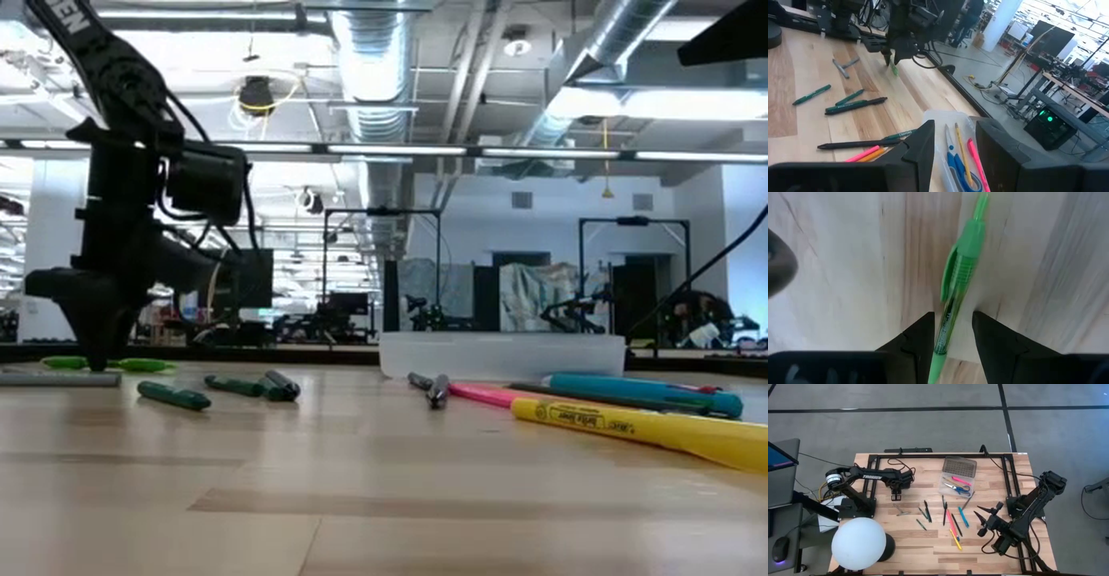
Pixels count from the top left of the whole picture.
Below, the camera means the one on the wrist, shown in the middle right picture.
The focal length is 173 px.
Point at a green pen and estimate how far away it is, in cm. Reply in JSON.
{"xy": [960, 272], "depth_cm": 9.1}
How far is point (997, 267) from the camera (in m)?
0.091
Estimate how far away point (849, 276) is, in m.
0.113
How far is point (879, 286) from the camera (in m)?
0.112
